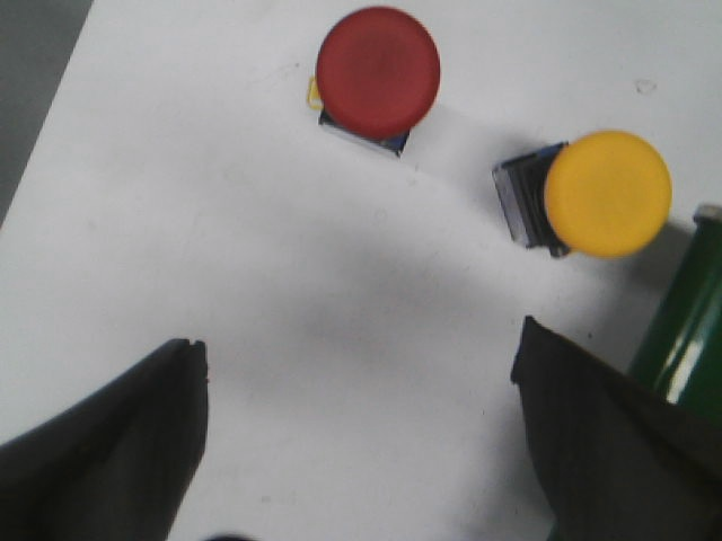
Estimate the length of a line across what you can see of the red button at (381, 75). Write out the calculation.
True size ≈ 3.9 cm
Endpoints: (320, 50), (436, 97)
Size in pixels = √((436 − 320)² + (97 − 50)²) = 125 px
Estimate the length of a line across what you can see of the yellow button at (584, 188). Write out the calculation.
True size ≈ 3.7 cm
Endpoints: (571, 142), (605, 257)
Size in pixels = √((605 − 571)² + (257 − 142)²) = 120 px
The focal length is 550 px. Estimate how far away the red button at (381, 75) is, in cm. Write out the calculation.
Depth = focal length × true size ÷ size in pixels = 550 × 3.9 ÷ 125 = 17.2 cm
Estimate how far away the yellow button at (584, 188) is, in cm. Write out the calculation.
Depth = focal length × true size ÷ size in pixels = 550 × 3.7 ÷ 120 = 17.0 cm
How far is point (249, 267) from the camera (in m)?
0.248
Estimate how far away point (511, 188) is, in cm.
22.3
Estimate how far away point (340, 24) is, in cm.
17.1
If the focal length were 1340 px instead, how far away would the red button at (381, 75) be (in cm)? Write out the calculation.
Depth = focal length × true size ÷ size in pixels = 1340 × 3.9 ÷ 125 = 41.8 cm
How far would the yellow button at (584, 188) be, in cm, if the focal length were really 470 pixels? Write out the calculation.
Depth = focal length × true size ÷ size in pixels = 470 × 3.7 ÷ 120 = 14.5 cm
